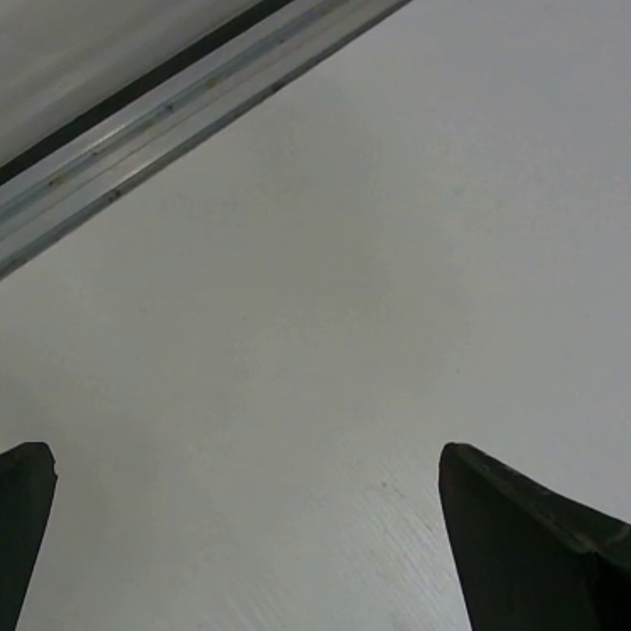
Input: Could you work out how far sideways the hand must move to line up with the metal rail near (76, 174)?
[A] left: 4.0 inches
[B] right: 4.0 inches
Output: A
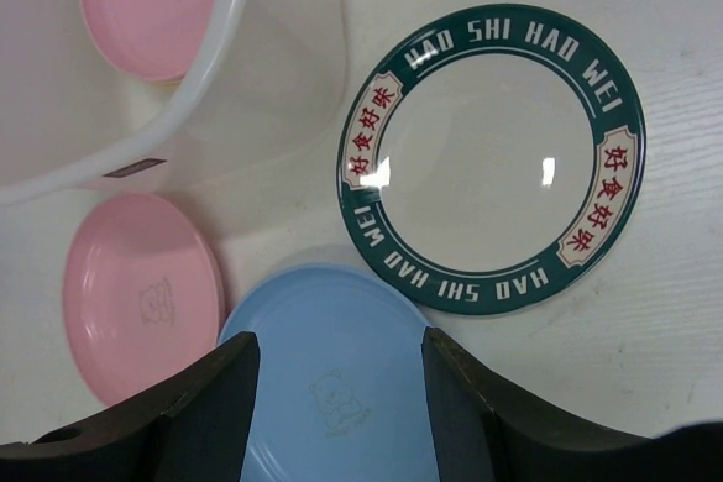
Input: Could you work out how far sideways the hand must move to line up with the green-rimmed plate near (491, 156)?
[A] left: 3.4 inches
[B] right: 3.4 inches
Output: B
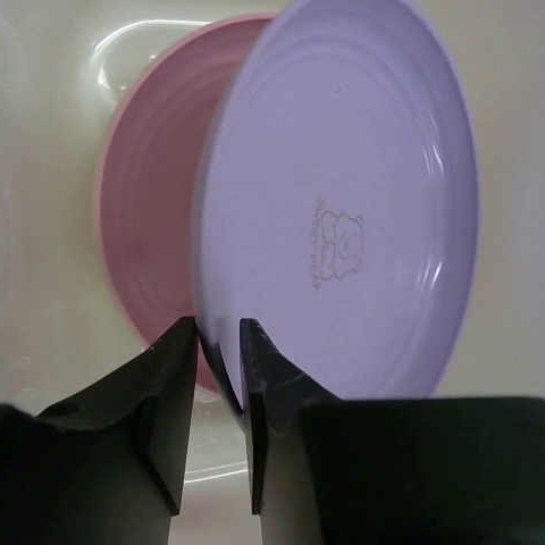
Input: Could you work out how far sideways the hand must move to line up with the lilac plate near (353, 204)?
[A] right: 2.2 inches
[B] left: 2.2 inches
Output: A
